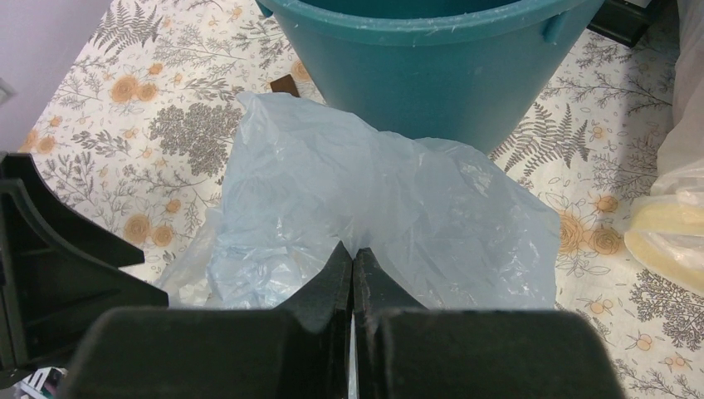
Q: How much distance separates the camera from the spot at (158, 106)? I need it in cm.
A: 51 cm.
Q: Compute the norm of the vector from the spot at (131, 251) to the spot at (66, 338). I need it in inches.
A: 4 in.
